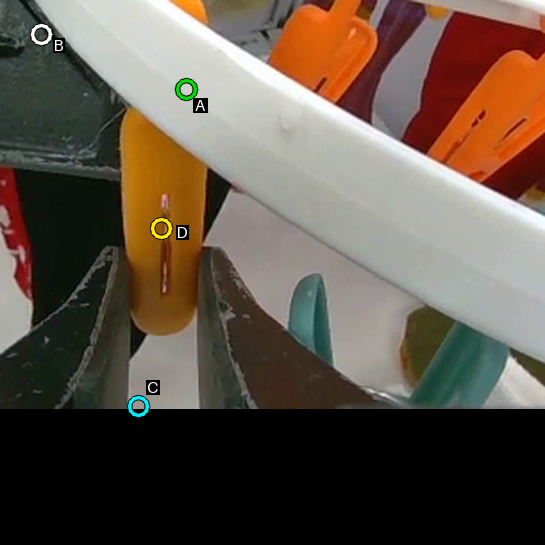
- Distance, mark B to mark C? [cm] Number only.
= 41.0
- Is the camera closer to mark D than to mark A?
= No.
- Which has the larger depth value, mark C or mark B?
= mark C
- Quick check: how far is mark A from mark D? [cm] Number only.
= 3.2
